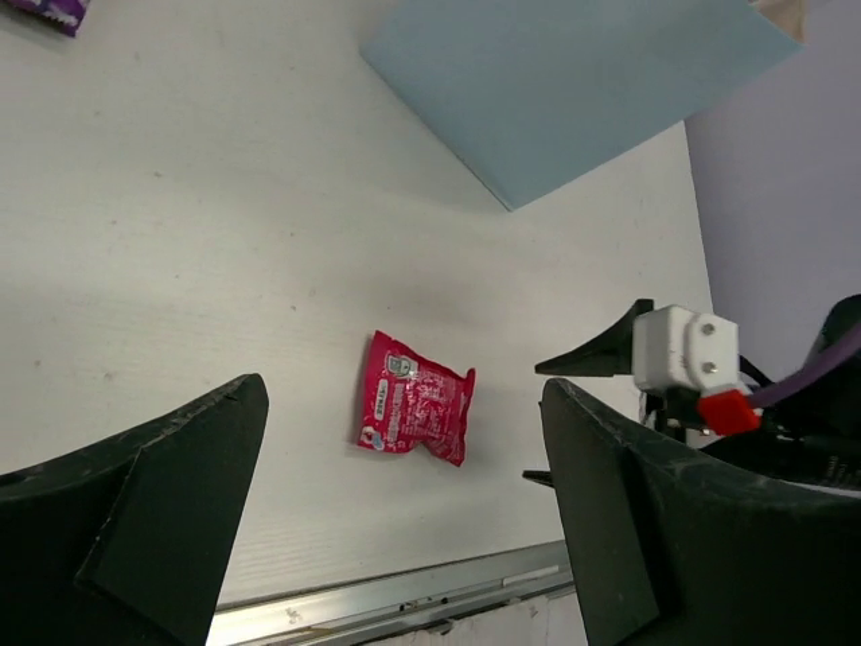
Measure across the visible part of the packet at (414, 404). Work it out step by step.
Physical span ≈ 7.5 cm
Edge pixels: (406, 453), (423, 358)
Span in pixels = √((423 − 406)² + (453 − 358)²) = 97 px
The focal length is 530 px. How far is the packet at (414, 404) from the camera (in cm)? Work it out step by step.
Depth = focal length × physical span / span in pixels = 530 × 7.5 / 97 = 41.0 cm
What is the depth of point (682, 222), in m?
0.771
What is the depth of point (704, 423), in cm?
27.4
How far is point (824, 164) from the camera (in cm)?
73.9
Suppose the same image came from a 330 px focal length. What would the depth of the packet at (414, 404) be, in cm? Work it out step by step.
Depth = focal length × physical span / span in pixels = 330 × 7.5 / 97 = 25.5 cm
